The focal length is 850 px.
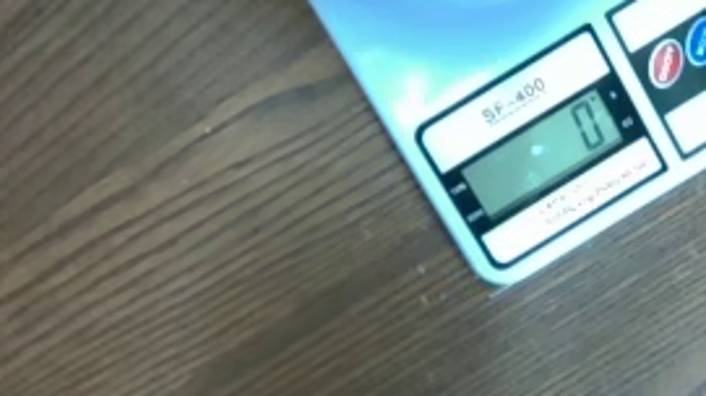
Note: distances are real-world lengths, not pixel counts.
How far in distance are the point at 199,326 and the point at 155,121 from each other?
0.237ft

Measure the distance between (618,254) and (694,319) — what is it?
3.7cm

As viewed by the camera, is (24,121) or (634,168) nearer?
(634,168)

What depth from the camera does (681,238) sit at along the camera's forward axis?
0.946ft

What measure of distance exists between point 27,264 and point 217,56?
0.320 feet

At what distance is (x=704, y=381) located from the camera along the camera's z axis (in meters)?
0.288

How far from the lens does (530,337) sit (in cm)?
29.6

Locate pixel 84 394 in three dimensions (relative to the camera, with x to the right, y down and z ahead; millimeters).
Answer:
(-93, 70, 314)

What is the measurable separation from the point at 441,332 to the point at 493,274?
0.105ft

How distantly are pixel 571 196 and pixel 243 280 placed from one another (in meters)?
0.118

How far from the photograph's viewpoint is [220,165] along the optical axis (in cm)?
30.7

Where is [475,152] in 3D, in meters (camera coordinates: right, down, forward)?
(0.041, -0.015, 0.277)

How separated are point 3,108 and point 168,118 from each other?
0.179 feet

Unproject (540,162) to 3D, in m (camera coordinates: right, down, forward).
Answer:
(0.062, -0.012, 0.276)

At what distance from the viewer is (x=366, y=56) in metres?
0.277

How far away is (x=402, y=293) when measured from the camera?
0.986 feet

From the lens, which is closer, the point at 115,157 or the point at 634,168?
the point at 634,168

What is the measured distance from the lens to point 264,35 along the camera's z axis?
30.4cm

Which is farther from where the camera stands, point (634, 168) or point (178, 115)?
point (178, 115)

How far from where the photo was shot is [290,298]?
30.5cm

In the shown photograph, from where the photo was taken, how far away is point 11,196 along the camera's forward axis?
315 mm
